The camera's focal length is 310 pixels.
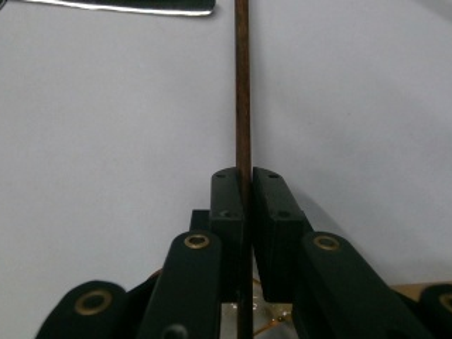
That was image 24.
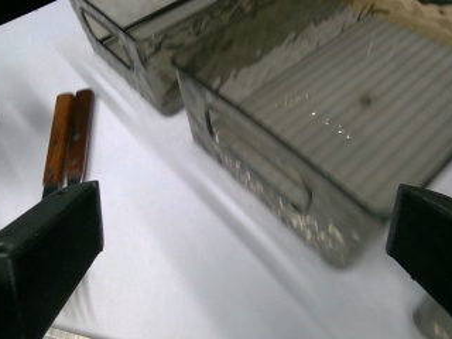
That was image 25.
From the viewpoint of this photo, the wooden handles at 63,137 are 25 cm away.
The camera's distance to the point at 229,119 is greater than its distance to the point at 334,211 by 3 cm.
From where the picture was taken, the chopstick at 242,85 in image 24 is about 13 cm away.
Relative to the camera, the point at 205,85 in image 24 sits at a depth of 13 cm.
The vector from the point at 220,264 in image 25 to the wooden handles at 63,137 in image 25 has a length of 17 cm.
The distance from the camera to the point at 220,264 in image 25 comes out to 19 cm.
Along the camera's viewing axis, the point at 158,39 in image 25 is 21 cm out.
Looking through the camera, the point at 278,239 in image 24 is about 7 cm away.
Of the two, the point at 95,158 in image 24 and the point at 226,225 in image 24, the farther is the point at 95,158 in image 24.
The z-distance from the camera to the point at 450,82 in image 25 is 26 cm.
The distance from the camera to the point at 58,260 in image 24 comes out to 11 cm.
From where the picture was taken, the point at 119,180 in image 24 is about 12 cm away.
